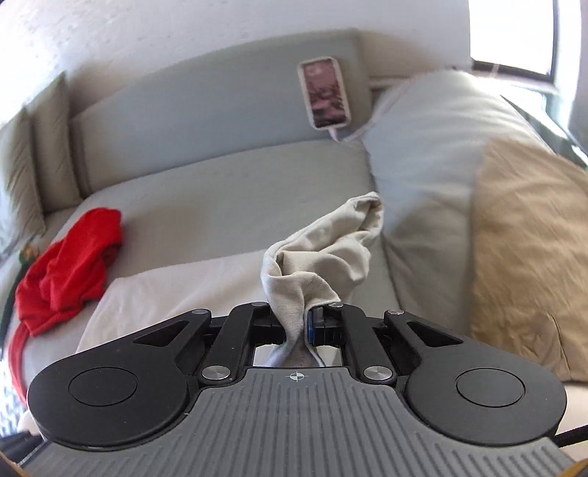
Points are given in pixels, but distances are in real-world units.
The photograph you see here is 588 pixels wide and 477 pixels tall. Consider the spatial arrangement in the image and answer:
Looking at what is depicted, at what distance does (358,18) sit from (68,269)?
770 mm

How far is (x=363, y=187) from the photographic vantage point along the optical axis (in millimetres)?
360

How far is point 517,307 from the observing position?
0.138 metres

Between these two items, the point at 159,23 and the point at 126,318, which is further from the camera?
the point at 159,23

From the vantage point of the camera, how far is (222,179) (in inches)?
17.43

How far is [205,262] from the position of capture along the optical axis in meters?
0.299

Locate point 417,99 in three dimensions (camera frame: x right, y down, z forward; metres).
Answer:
(0.202, -0.232, 0.406)

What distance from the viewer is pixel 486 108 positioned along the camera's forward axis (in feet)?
0.970

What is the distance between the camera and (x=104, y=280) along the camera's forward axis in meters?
0.320

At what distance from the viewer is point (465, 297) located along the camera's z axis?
0.195m

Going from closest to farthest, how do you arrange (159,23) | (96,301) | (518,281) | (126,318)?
(518,281)
(126,318)
(96,301)
(159,23)

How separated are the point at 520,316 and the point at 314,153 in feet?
1.249

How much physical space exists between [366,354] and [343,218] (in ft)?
0.292

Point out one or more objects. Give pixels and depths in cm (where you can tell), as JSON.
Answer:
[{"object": "white garment", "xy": [323, 249]}, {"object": "tan cushion", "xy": [529, 249], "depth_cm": 14.8}, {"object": "grey cushion", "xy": [423, 175], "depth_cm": 30.7}]

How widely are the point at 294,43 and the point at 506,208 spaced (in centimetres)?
50.6

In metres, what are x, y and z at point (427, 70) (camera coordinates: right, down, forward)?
(0.268, -0.344, 0.461)

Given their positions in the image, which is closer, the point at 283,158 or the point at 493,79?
the point at 283,158

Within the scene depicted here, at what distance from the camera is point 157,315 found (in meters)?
0.247
